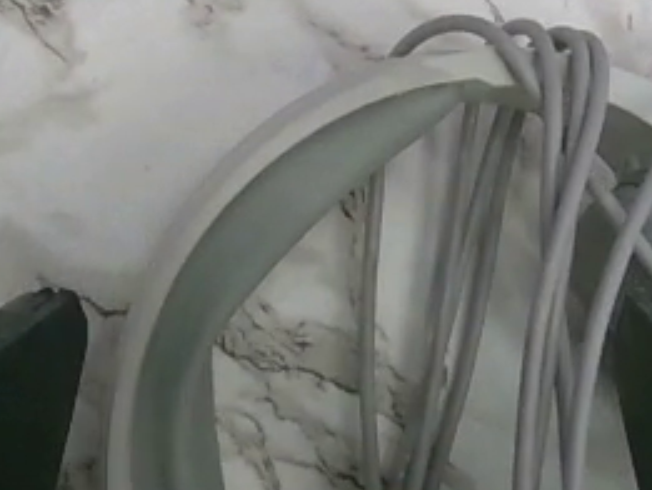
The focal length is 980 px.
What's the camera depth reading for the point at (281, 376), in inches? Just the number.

9.9

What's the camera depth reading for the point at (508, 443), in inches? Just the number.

10.6

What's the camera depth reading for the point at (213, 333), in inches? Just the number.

8.2

